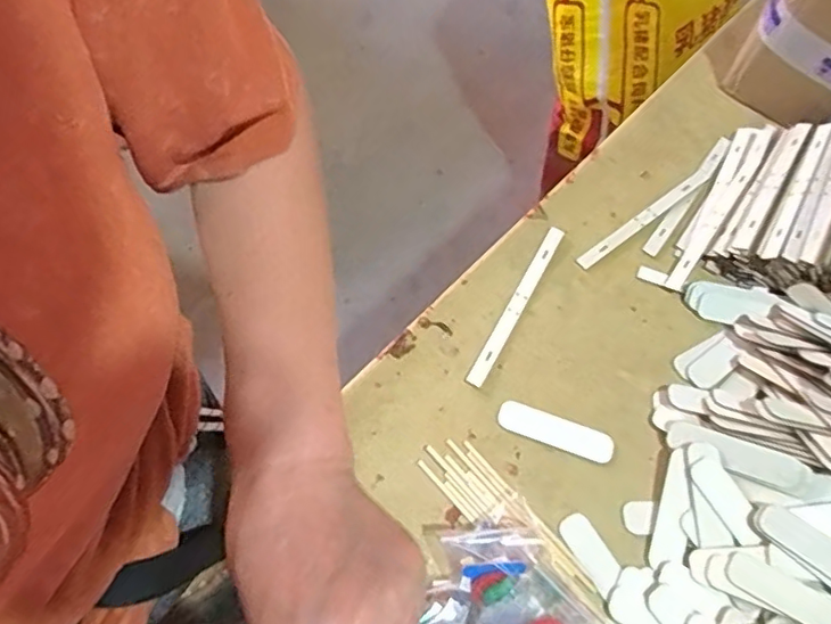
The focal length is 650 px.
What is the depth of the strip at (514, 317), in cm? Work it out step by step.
Edges: (559, 229), (472, 386)
Physical span ≈ 17.4 cm
Span in pixels = sqrt((559 - 472)^2 + (386 - 229)^2) = 179 px
Depth = focal length * physical span / span in pixels = 650 * 17.4 / 179 = 63.2 cm
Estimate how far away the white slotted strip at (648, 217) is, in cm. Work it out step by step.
Edges: (579, 266), (698, 181)
Physical span ≈ 15.3 cm
Span in pixels = sqrt((698 - 579)^2 + (266 - 181)^2) = 146 px
Depth = focal length * physical span / span in pixels = 650 * 15.3 / 146 = 68.1 cm
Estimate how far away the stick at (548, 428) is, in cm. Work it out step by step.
Edges: (498, 411), (613, 453)
Physical span ≈ 10.8 cm
Span in pixels = sqrt((613 - 498)^2 + (453 - 411)^2) = 122 px
Depth = focal length * physical span / span in pixels = 650 * 10.8 / 122 = 57.5 cm
